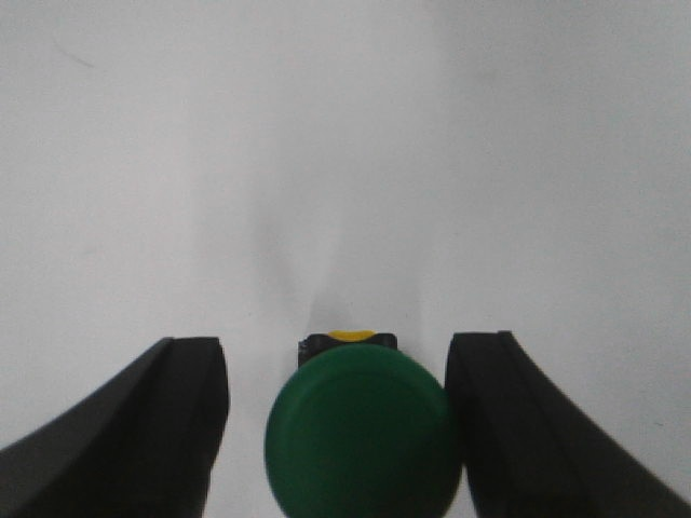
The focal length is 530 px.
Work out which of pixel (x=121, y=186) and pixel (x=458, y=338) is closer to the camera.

pixel (x=458, y=338)

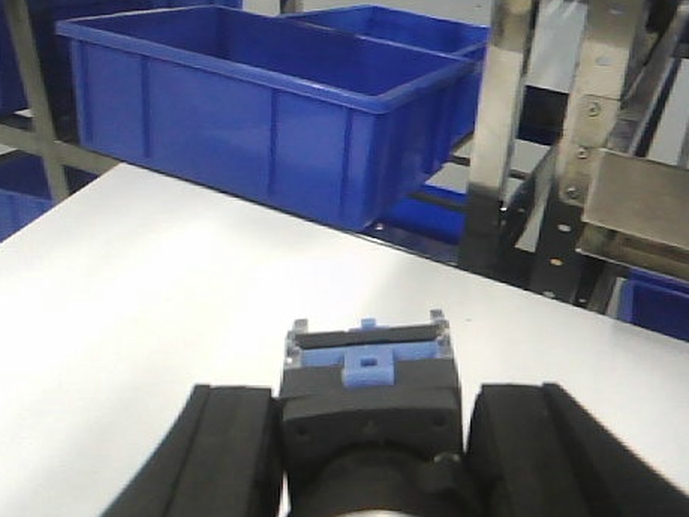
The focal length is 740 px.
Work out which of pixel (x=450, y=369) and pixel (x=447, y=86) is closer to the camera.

pixel (x=450, y=369)

